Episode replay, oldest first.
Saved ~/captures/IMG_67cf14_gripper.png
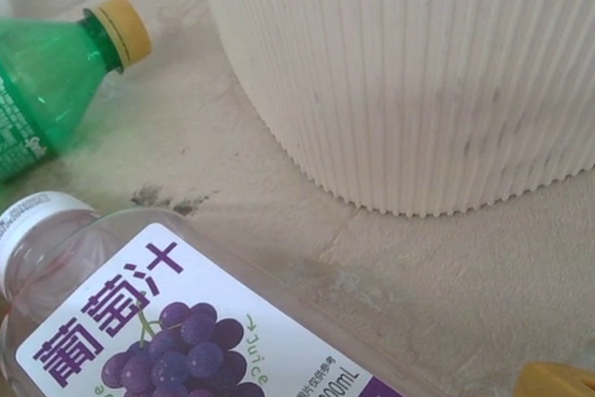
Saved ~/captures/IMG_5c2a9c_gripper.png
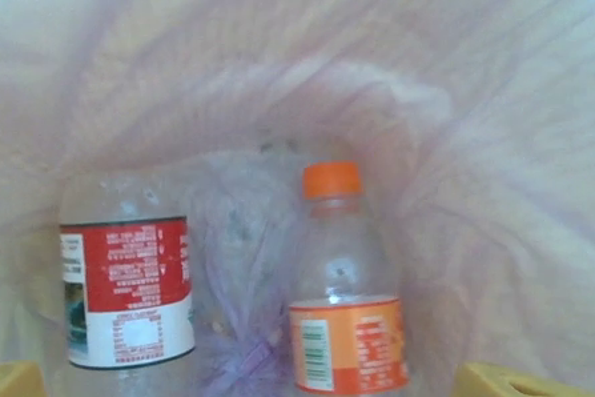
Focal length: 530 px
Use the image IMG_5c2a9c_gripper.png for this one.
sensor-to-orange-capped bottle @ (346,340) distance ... 0.247 m
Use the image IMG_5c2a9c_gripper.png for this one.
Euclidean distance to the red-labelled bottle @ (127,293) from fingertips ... 0.147 m
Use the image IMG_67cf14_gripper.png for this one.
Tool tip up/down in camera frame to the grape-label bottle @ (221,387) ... Down
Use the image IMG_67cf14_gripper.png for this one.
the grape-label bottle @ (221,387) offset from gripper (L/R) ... 0.006 m to the left
